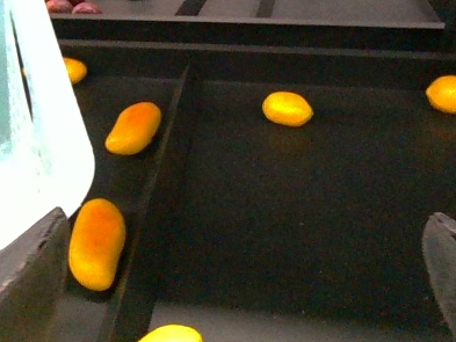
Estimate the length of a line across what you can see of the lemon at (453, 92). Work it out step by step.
True size ~ 6.7 cm
Edge pixels: (453, 75), (453, 113)
Size in pixels = 113 - 75 = 38 px
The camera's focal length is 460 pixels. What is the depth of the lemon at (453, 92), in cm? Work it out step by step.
Distance from the camera = focal length * true size / size in pixels = 460 * 6.7 / 38 = 81.1 cm
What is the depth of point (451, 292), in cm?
9.0
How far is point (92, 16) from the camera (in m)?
1.025
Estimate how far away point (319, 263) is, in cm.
57.1
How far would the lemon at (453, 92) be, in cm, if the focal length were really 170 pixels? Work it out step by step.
Distance from the camera = focal length * true size / size in pixels = 170 * 6.7 / 38 = 30.0 cm
